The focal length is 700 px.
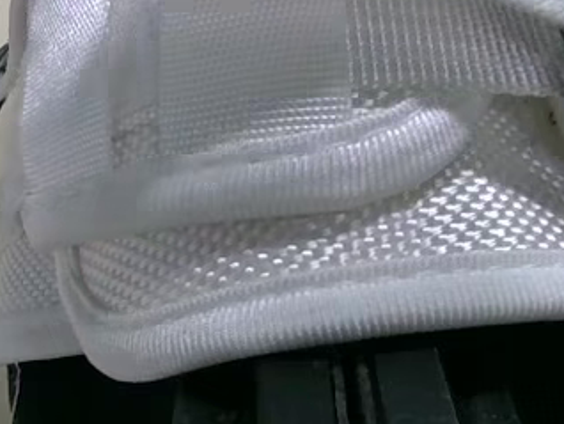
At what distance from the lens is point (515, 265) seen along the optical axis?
0.069 metres

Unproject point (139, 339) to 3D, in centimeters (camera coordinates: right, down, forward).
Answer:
(-1.4, 1.2, 6.9)

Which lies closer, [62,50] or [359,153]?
[359,153]

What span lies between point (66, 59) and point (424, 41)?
45 mm

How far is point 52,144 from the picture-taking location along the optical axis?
83 mm

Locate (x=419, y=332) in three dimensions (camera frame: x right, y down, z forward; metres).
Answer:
(0.013, 0.011, 0.067)

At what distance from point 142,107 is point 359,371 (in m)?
0.035

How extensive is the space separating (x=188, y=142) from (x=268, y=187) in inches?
0.40

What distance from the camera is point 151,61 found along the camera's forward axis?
77mm

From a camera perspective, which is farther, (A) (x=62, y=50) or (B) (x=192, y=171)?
(A) (x=62, y=50)

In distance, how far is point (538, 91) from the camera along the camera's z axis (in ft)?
0.246

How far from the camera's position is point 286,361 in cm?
6.5

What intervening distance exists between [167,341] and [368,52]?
1.37 inches

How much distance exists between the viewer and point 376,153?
0.220ft

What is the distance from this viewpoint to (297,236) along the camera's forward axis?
0.067m

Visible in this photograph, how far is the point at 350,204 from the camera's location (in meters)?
0.068

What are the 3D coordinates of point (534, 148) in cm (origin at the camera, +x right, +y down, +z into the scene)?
(2.7, -0.7, 7.6)

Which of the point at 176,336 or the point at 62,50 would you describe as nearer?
the point at 176,336

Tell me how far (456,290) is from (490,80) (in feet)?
0.074

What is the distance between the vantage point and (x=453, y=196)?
0.071m

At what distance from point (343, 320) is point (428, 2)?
0.034 metres
